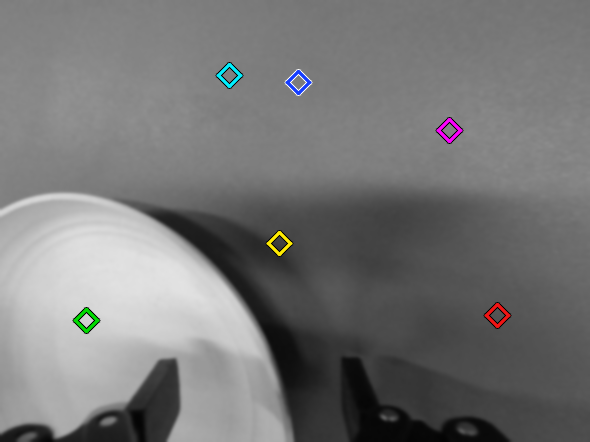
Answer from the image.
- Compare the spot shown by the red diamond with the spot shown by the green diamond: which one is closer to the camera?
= spot shown by the red diamond
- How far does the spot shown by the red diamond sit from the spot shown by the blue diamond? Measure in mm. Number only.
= 115
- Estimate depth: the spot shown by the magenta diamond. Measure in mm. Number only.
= 144
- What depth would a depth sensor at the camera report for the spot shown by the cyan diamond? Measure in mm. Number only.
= 172
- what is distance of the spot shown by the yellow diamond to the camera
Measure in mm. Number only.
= 170
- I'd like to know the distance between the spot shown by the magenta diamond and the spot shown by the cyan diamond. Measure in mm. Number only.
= 92
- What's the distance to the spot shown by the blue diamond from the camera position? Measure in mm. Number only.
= 162
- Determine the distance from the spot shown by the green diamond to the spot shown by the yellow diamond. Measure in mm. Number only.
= 114
